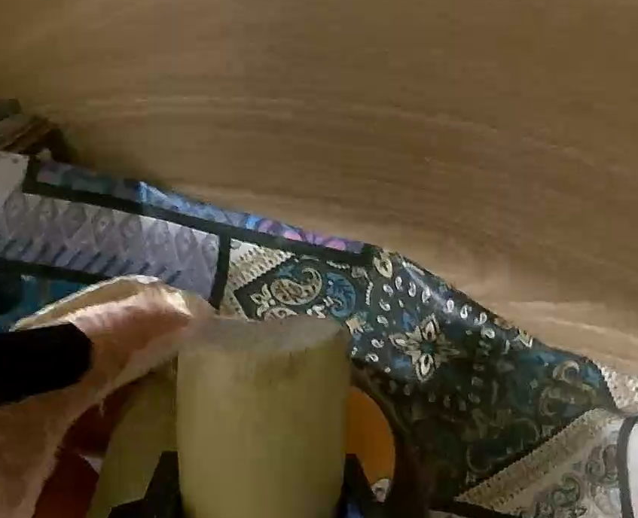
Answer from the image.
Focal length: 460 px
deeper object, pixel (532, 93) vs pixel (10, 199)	pixel (10, 199)
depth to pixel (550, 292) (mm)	219
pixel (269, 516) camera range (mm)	80
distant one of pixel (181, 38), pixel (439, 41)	pixel (181, 38)
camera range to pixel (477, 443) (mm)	204
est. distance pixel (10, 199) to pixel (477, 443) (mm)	272
